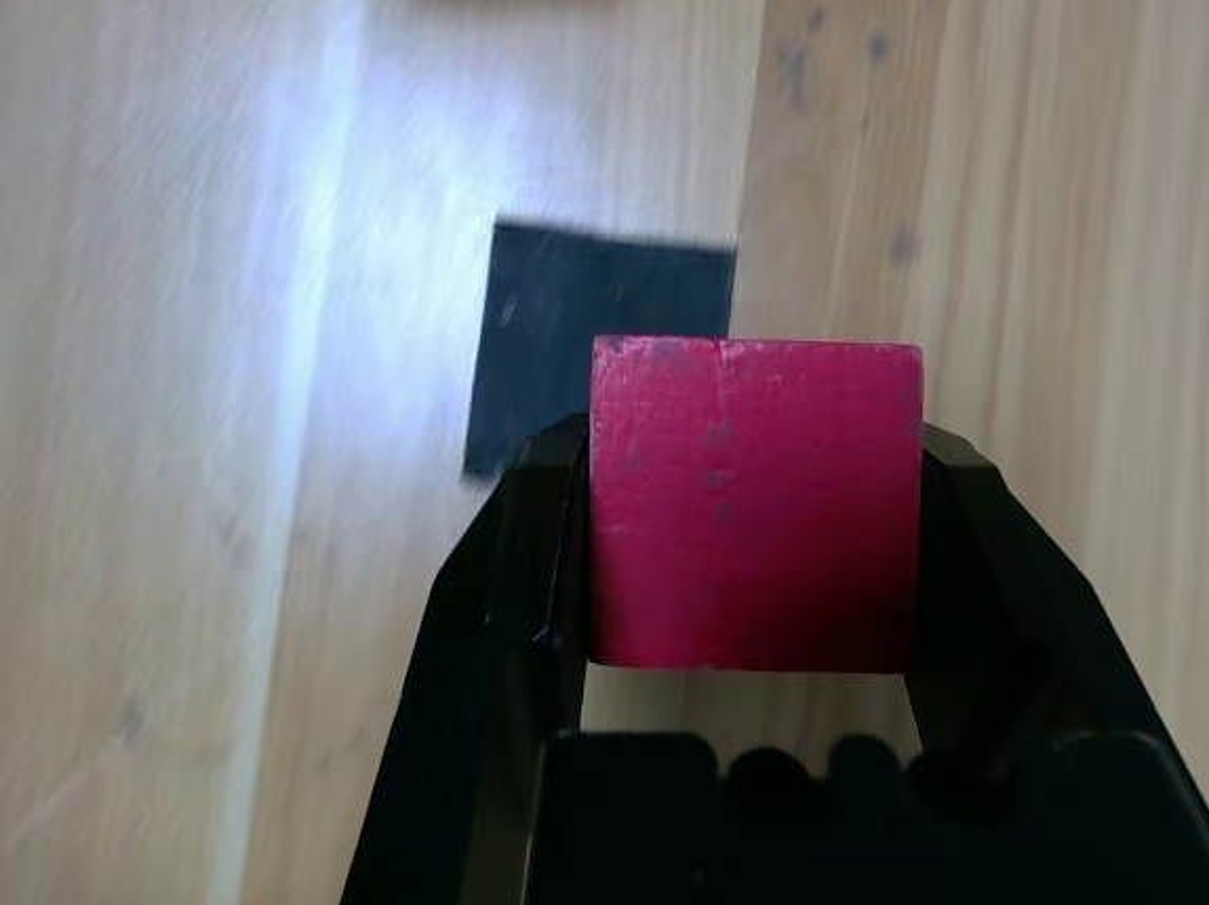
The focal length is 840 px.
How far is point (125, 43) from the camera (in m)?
0.163
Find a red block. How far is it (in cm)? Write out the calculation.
Pixel: (757, 497)
Edge pixels: (589, 500), (917, 512)
Apparent size = √((917 − 589)² + (512 − 500)²) = 328 px
Actual size ≈ 3.8 cm
Depth = focal length × actual size ÷ apparent size = 840 × 3.8 ÷ 328 = 9.7 cm
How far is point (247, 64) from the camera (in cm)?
16.4
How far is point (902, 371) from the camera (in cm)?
9.5
